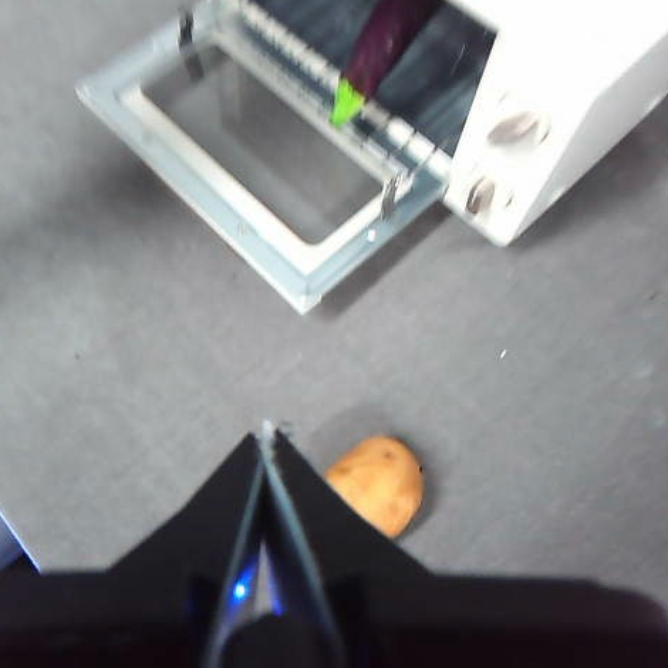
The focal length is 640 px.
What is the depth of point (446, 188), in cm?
51.8
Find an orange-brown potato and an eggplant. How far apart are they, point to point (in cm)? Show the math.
Orange-brown potato: pixel (377, 476), depth ≈ 42.4 cm
Eggplant: pixel (400, 14), depth ≈ 47.1 cm
Offset across the image ≈ 32.8 cm
Depth offset = 47.1 − 42.4 = 4.7 cm
Straight-line distance = √(offset across the image² + depth offset²) = √(32.8² + 4.7²) = 33.1 cm
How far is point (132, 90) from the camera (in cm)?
59.1
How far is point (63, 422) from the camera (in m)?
0.499
